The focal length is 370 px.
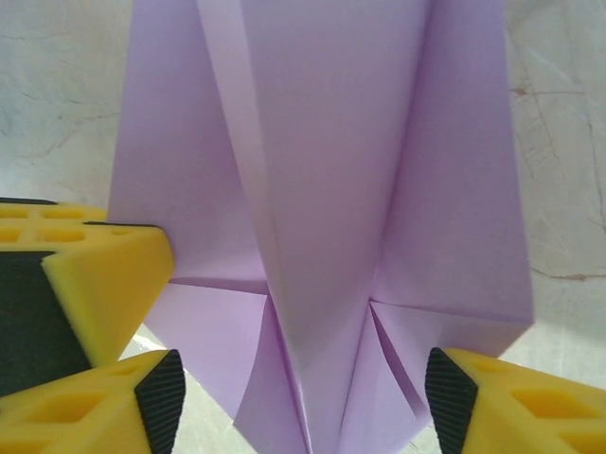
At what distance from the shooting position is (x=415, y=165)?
0.332 ft

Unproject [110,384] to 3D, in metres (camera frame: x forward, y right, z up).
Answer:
(0.072, -0.037, -0.031)

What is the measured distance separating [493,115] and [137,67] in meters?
0.096

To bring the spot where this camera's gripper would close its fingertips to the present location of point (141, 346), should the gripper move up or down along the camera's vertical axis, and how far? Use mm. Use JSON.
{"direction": "down", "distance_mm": 20}

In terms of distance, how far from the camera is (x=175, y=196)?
0.365ft

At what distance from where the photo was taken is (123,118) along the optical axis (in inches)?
4.11

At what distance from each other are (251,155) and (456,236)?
58mm

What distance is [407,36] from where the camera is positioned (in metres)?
0.087

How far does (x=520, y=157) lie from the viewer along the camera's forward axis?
10.2 centimetres

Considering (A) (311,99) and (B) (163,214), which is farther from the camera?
(B) (163,214)

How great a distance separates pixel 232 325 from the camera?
4.84 inches

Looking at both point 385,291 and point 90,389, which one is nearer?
point 90,389

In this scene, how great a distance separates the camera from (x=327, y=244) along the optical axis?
9.8 centimetres

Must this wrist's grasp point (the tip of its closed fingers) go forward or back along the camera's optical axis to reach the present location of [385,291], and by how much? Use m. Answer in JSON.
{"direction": "forward", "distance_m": 0.022}

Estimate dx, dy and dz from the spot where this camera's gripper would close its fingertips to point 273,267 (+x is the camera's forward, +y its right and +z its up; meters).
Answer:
(0.003, -0.008, 0.025)

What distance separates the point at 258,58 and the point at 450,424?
0.291ft

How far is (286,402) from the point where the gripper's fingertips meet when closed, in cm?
4.2

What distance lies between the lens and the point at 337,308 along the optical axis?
0.362 feet

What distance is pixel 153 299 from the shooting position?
0.355 ft

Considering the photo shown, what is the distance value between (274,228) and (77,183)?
119 millimetres

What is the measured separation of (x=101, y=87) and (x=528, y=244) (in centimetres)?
16.2

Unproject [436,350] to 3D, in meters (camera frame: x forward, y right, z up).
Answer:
(0.088, 0.033, -0.029)

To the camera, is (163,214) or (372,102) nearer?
(372,102)

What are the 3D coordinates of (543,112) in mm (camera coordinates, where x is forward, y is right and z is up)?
(98, 65, 31)
